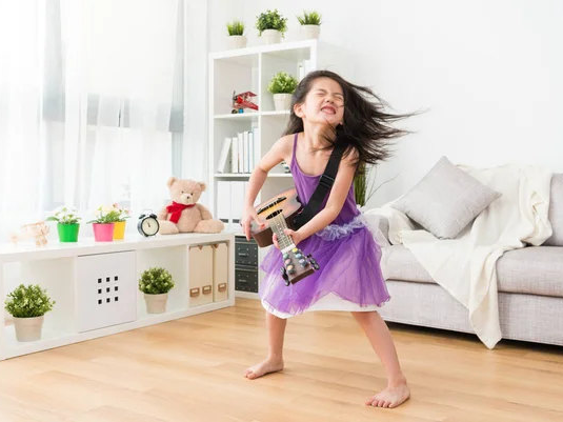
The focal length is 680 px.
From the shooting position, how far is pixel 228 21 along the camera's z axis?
460 centimetres

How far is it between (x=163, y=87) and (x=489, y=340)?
95.6 inches

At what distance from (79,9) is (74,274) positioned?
1496 millimetres

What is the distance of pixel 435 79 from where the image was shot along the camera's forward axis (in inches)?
152

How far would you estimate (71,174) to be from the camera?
3.51 m

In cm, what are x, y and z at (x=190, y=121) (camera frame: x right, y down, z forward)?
(-58, -57, 435)

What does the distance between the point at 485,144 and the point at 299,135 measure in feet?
5.89

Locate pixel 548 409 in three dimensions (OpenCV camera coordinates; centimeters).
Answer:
(79, 59, 200)

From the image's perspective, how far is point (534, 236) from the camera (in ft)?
10.1

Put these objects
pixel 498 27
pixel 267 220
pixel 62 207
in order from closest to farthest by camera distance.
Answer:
pixel 267 220, pixel 62 207, pixel 498 27

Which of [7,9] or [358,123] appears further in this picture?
[7,9]

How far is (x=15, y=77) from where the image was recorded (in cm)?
323

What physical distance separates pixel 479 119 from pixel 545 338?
1.44 meters

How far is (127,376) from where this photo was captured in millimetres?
2357

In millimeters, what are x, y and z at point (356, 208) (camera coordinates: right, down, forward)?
(251, -7, 2268)

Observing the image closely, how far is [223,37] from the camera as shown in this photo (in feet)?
15.0

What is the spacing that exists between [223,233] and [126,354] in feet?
3.73

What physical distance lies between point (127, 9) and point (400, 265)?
2.12 m

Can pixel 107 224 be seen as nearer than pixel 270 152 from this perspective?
No

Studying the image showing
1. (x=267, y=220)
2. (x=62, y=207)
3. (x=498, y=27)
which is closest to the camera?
(x=267, y=220)

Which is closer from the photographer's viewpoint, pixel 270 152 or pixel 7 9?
pixel 270 152

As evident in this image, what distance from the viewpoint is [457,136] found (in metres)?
3.79

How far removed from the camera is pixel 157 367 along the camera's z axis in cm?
247
